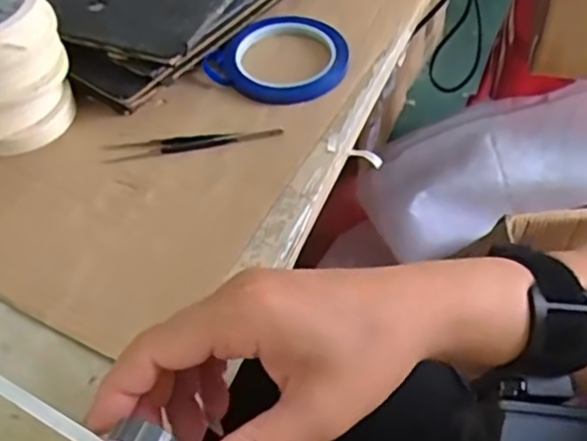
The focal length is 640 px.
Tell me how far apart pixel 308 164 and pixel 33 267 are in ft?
0.647

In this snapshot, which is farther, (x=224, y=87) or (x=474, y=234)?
(x=474, y=234)

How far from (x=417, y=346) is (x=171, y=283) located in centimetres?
19.4

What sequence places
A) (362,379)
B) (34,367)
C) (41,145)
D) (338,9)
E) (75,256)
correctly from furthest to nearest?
(338,9)
(41,145)
(75,256)
(34,367)
(362,379)

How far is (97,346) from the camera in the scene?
1.250 feet

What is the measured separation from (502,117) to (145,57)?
25.36 inches

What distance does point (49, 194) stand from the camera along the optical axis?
45.3cm

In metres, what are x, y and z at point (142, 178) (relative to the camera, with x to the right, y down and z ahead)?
(-0.106, -0.029, 0.451)

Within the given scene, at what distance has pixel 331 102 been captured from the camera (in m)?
0.498

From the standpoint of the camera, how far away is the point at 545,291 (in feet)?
0.903

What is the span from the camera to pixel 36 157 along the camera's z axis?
47.8 cm

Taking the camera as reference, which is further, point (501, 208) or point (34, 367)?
point (501, 208)

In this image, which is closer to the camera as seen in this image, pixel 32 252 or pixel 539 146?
pixel 32 252

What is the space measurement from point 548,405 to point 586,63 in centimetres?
64.6

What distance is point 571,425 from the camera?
0.933 feet

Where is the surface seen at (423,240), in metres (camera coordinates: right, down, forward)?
(0.214, 0.033, 1.041)

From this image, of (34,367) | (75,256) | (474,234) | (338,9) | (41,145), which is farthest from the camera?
(474,234)

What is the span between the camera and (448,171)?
3.264 ft

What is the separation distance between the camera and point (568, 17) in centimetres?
75.8

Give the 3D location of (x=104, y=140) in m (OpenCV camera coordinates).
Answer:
(-0.143, -0.060, 0.485)

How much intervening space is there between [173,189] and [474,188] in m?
0.663

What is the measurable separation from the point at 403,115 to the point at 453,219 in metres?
0.580

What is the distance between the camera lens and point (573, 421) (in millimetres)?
286
